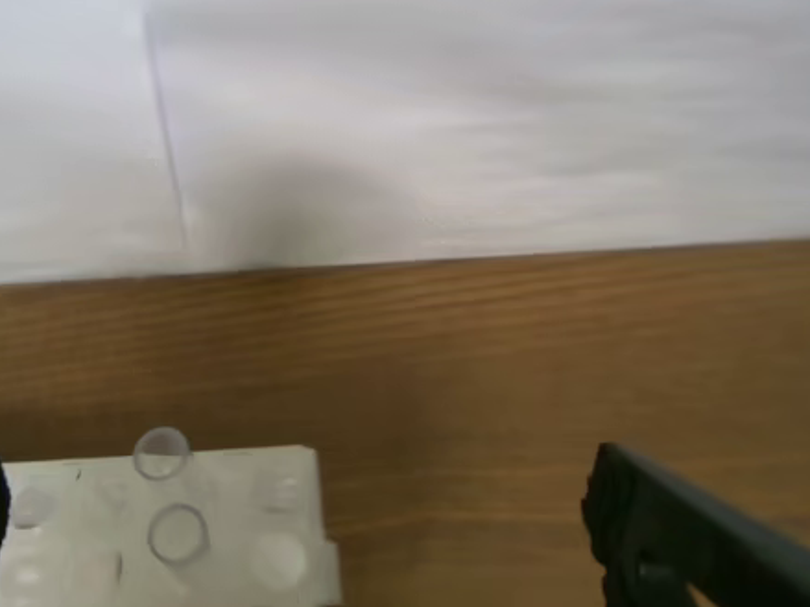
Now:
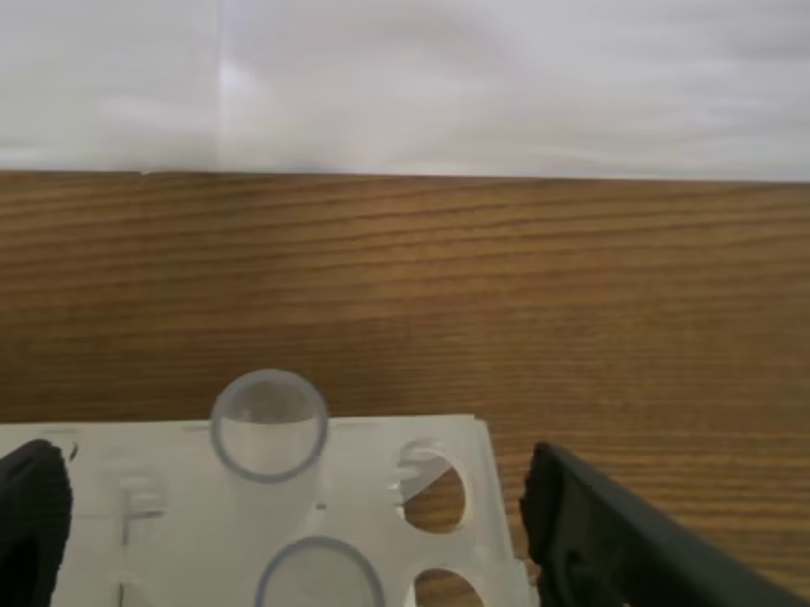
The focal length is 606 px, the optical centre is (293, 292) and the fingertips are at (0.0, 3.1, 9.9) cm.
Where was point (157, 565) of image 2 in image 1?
[130, 537]
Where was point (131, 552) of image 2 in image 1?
[119, 531]
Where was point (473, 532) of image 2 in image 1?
[298, 513]
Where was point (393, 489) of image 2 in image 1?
[259, 491]
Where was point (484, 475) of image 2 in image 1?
[309, 482]
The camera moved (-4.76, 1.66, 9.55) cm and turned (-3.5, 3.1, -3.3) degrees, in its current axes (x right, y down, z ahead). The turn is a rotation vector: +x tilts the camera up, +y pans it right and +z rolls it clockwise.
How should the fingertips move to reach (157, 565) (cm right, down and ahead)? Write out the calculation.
Match in image 1: (130, 537)
Lens distortion: small
With the camera's turn undone = (130, 537) rotated by (3.5, -3.1, 3.3) degrees = (86, 488)
Shift in y = 488 - 565 = -77 px
Pixels from centre = 488 - 292 = 196 px
Depth = (focal length * move down - pixels from centre * move ahead) / shift = (606 * 1.66 - 196 * 9.55) / (-77) = (1005.96 - 1871.8) / (-77) = -865.84 / (-77) = 11.2 cm
Right of the camera = (x - centre x) * depth / focal length = (157 - 293) * 11.2 / 606 = -2.5 cm
Down from the camera = (y - centre y) * depth / focal length = (565 - 292) * 11.2 / 606 = 5.0 cm
From the fingertips = (right, down, depth) - fingertips = (-2.5, 5.0, 11.2) - (0.0, 3.1, 9.9) = (-2.5, 1.9, 1.3) cm
Would the fingertips close on that exact spot? no
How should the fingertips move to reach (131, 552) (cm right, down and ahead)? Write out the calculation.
Match in image 1: (119, 531)
Lens distortion: small
With the camera's turn undone = (119, 531) rotated by (3.5, -3.1, 3.3) degrees = (75, 482)
Shift in y = 482 - 552 = -70 px
Pixels from centre = 482 - 292 = 190 px
Depth = (focal length * move down - pixels from centre * move ahead) / shift = (606 * 1.66 - 190 * 9.55) / (-70) = (1005.96 - 1814.5) / (-70) = -808.54 / (-70) = 11.6 cm
Right of the camera = (x - centre x) * depth / focal length = (131 - 293) * 11.6 / 606 = -3.1 cm
Down from the camera = (y - centre y) * depth / focal length = (552 - 292) * 11.6 / 606 = 5.0 cm
From the fingertips = (right, down, depth) - fingertips = (-3.1, 5.0, 11.6) - (0.0, 3.1, 9.9) = (-3.1, 1.9, 1.7) cm
Would the fingertips close on that exact spot? no
